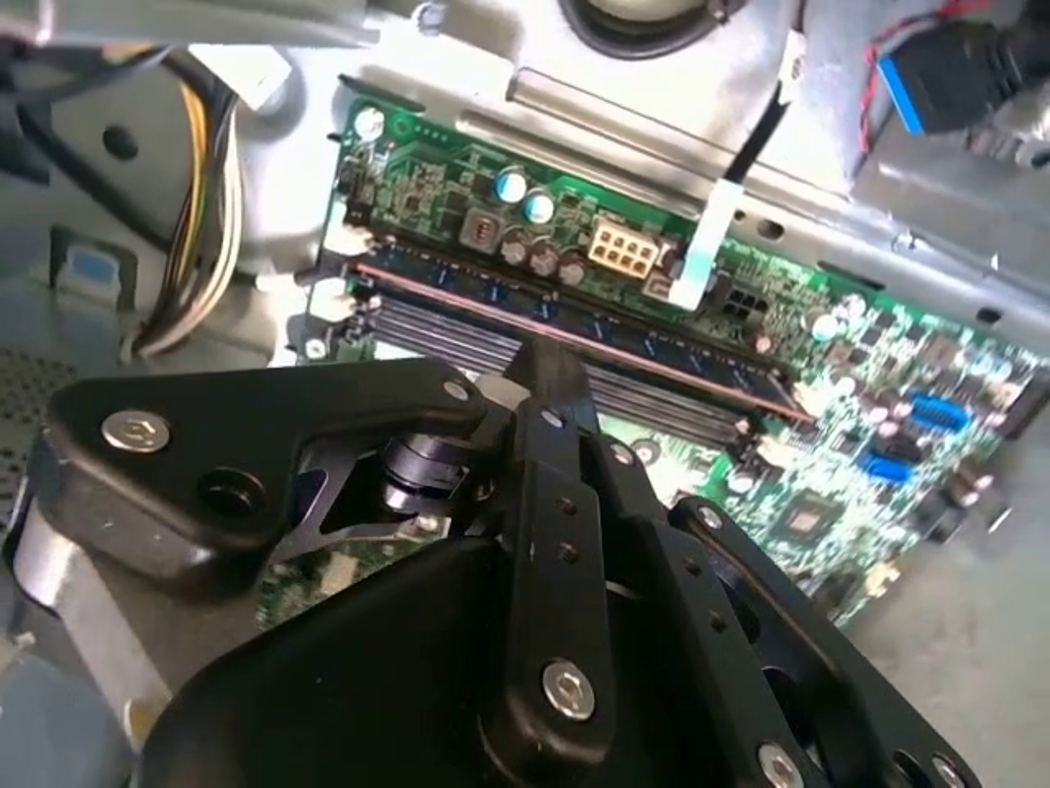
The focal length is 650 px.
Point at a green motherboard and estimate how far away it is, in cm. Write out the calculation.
Pixel: (870, 406)
Endpoints: (358, 98), (967, 508)
Apparent size = sqrt((967 - 358)**2 + (508 - 98)**2) = 734 px
True size ~ 24.5 cm
Depth = focal length * true size / apparent size = 650 * 24.5 / 734 = 21.7 cm
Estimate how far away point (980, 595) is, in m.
0.225
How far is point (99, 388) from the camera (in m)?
0.072
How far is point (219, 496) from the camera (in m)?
0.070
